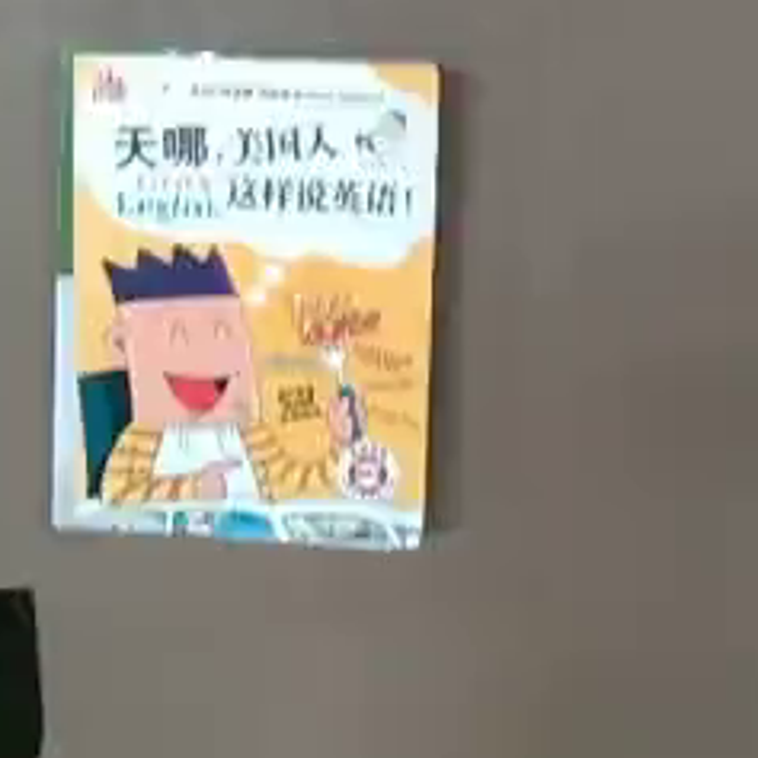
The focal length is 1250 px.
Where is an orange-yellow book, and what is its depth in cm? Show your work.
Pixel: (251, 299)
Opposite edges: (238, 535), (253, 58)
Size in pixels = √((253 − 238)² + (535 − 58)²) = 477 px
Physical size ≈ 23.5 cm
Depth = focal length × physical size ÷ size in pixels = 1250 × 23.5 ÷ 477 = 61.6 cm
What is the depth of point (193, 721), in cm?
65.1
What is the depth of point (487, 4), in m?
0.613
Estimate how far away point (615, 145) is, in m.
0.618
